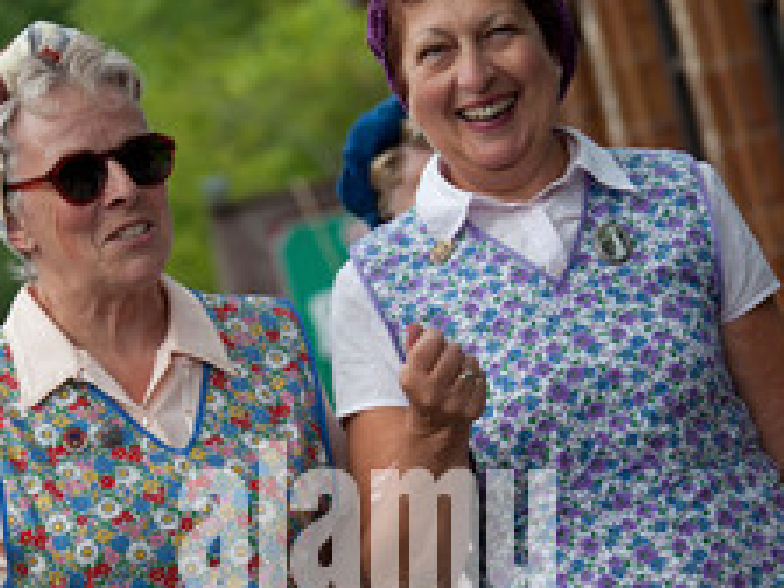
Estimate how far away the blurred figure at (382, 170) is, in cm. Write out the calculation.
Endpoints: (398, 100), (354, 219)
Physical size: about 23.9 cm
Size in pixels = sqrt((398 - 354)^2 + (219 - 100)^2) = 127 px
Focal length: about 5300 px
Depth = focal length * physical size / size in pixels = 5300 * 23.9 / 127 = 997.4 cm
